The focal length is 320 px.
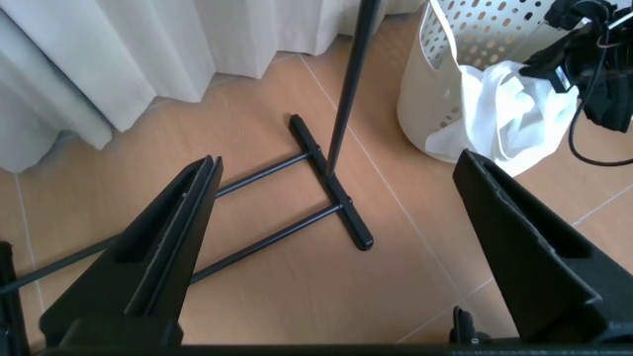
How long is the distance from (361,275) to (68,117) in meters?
0.74

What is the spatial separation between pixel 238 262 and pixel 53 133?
0.56 m

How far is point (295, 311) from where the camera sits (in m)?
0.71

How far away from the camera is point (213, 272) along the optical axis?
28.47 inches

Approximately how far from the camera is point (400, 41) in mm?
1067

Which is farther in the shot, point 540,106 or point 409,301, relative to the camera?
point 409,301

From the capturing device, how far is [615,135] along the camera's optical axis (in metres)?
0.96

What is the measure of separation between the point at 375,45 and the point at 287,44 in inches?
11.60

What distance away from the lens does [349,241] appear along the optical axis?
78.3 cm

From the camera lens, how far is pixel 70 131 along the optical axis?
2.717ft

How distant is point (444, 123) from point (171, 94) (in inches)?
27.40

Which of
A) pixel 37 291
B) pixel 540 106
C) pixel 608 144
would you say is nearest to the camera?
pixel 540 106

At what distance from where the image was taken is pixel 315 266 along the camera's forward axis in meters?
0.75

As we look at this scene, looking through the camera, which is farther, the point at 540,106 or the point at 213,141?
the point at 213,141

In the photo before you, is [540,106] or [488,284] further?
[488,284]

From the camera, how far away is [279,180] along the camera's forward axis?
836mm

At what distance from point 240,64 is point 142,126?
1.028 feet

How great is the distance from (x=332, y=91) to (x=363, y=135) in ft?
0.56

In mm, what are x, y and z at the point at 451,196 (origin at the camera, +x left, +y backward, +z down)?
(-364, -846, 49)

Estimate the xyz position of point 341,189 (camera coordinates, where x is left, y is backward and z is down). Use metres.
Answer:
(-0.071, -0.801, 0.029)

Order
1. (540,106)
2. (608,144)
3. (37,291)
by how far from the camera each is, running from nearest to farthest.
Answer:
(540,106) < (37,291) < (608,144)

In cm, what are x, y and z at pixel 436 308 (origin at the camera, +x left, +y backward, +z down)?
(-28.3, -73.3, 29.8)

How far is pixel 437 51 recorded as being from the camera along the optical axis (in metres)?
0.69
